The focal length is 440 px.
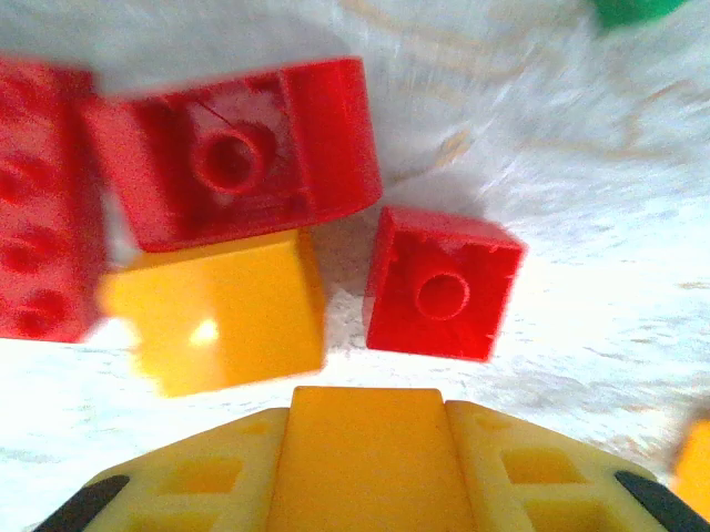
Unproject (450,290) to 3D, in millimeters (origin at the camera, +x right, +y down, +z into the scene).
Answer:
(22, 6, 105)

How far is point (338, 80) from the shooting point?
0.09 metres

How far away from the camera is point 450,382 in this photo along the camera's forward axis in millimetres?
139

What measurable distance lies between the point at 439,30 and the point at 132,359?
124 mm

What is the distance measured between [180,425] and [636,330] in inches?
5.85

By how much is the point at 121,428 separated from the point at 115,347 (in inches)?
1.20

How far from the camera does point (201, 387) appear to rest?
3.85 inches

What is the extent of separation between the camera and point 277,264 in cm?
8.8

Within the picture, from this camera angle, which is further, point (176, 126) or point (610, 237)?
point (610, 237)

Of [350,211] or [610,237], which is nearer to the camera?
[350,211]

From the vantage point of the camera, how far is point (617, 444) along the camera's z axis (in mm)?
154

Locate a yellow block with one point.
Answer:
(366, 454)

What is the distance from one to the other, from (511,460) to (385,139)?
0.257 feet

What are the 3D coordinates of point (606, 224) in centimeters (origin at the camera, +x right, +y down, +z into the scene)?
(7.0, -1.2, 12.2)

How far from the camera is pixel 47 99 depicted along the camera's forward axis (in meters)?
0.09

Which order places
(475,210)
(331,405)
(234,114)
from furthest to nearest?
(475,210)
(234,114)
(331,405)

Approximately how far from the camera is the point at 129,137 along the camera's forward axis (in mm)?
90

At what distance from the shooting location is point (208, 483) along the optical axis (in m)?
0.06
